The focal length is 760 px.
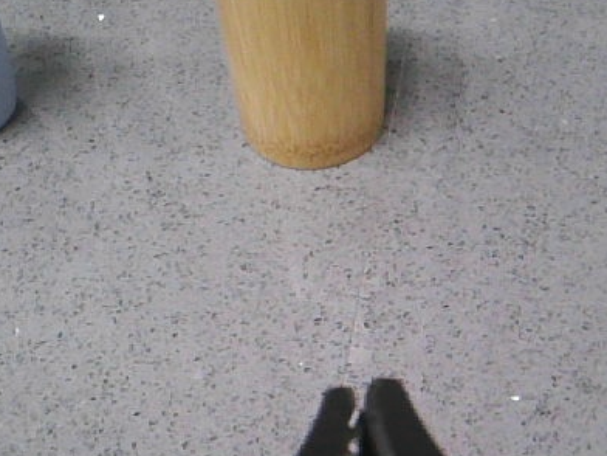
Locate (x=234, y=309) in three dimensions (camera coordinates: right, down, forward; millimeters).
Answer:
(-31, 37, 346)

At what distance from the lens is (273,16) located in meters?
0.322

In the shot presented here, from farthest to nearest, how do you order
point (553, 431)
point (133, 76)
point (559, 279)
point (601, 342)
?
point (133, 76) > point (559, 279) > point (601, 342) > point (553, 431)

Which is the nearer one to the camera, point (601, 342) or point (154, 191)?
point (601, 342)

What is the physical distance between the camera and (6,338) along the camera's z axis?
34.5 cm

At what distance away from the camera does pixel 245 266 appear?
36.1 centimetres

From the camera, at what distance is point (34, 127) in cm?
42.9

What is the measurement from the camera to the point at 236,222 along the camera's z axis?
1.239 ft

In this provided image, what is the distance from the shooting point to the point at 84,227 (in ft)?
1.254

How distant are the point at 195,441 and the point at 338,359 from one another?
0.220 feet

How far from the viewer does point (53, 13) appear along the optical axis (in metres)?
0.492

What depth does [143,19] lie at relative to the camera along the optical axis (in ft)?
1.588

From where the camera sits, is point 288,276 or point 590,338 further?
point 288,276

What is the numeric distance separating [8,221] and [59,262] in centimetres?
4.0

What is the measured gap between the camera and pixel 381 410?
10.2cm

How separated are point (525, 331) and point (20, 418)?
8.44 inches

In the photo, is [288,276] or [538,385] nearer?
[538,385]

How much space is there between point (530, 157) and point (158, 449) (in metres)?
0.231

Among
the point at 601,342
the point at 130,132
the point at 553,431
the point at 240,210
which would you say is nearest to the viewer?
the point at 553,431

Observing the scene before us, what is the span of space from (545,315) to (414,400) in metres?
0.073

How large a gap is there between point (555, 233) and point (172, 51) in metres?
0.247

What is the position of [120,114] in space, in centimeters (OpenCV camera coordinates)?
(-10.1, -6.3, 43.2)

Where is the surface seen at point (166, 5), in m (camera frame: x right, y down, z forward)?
(-0.086, -0.140, 0.491)
